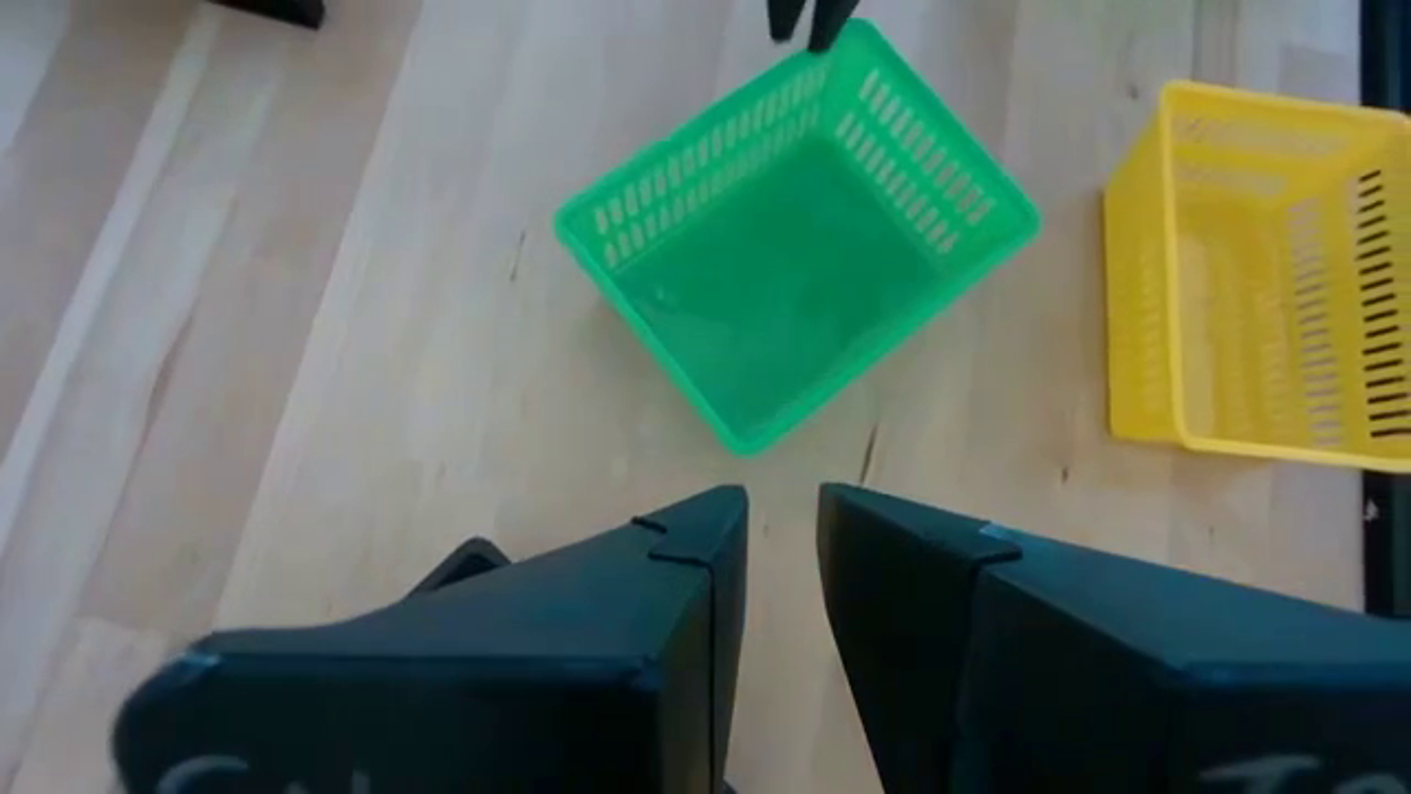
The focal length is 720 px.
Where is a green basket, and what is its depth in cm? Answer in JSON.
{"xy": [790, 230], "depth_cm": 32.5}
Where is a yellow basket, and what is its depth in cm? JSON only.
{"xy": [1257, 201], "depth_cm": 35.2}
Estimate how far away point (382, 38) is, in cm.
32.4
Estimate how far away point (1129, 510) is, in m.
0.312
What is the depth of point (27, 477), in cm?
26.1
